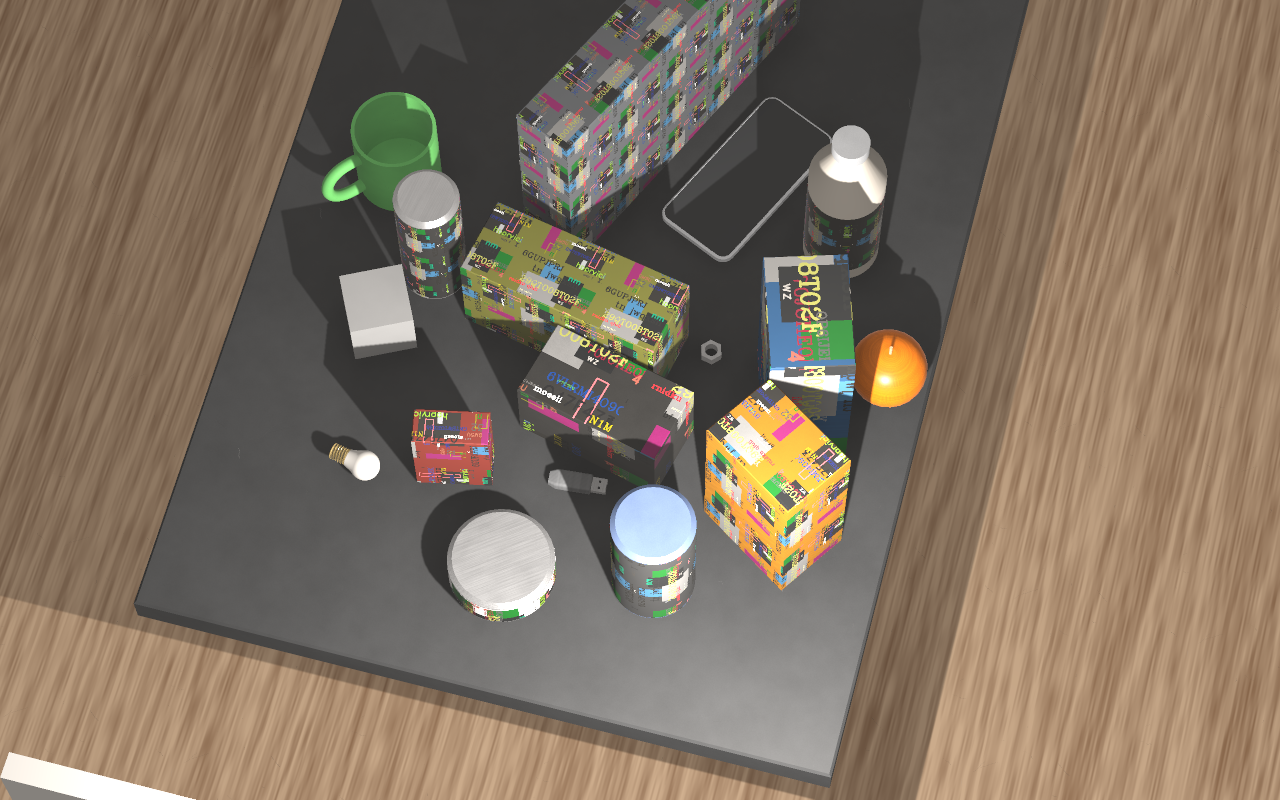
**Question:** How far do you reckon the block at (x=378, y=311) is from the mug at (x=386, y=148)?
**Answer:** 0.18 m.

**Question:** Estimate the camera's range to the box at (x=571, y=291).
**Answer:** 2.79 m.

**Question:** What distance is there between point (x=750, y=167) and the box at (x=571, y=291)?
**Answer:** 0.23 m.

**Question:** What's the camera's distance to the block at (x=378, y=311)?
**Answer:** 2.84 m.

